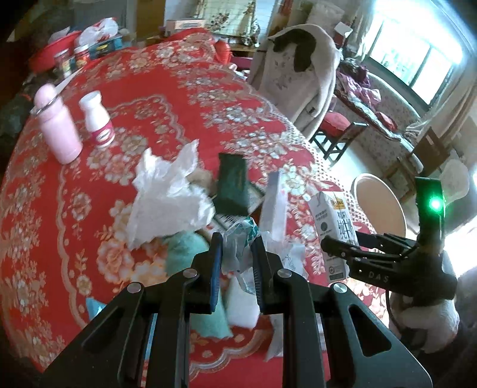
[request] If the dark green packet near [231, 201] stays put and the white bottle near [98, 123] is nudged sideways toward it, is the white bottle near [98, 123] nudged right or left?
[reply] right
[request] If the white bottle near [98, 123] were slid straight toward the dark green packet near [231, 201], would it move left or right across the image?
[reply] right
